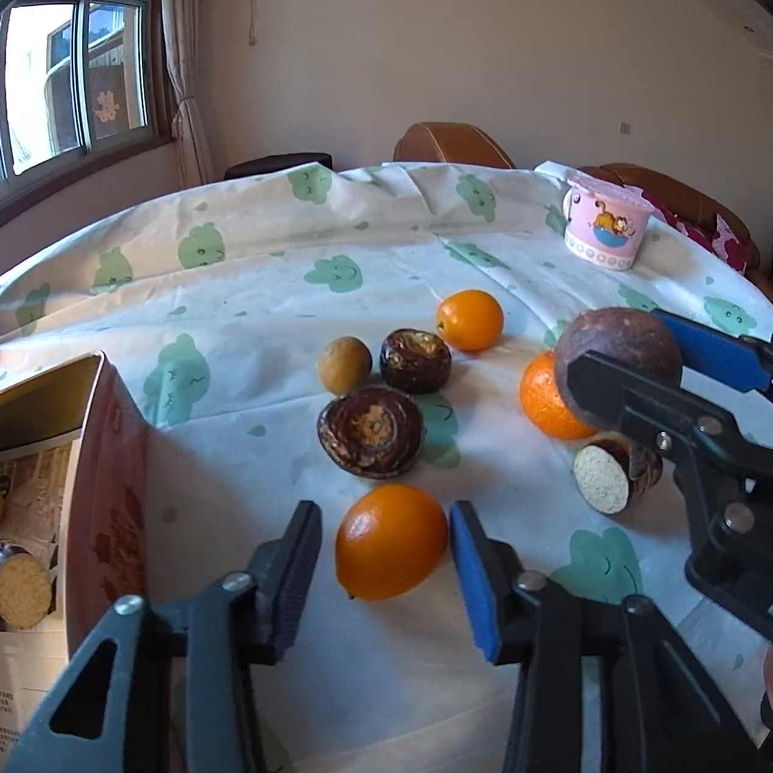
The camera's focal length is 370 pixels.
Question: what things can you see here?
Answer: there are some orange fruits, dark brown mushroom-like things, a small tan round thing, a dark purple round fruit, a cut piece with a white face, a pink cup, an open box and black gripper jaws with blue pads.

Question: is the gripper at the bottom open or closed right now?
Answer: it's open, with an orange fruit sitting between its two jaws.

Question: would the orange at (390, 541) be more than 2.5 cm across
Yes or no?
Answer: yes

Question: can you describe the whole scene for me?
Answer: a table covered in a white cloth with green cartoon shapes has fruit and other small foods spread over it, with an open box on the left and a pink cup at the back right. black gripper jaws reach in from the bottom around an orange fruit, and another one on the right is by a dark round fruit. behind the table there's a plain wall, brown leather-looking seats and a window with a curtain.

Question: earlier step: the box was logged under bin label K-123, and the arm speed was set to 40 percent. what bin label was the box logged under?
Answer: K-123

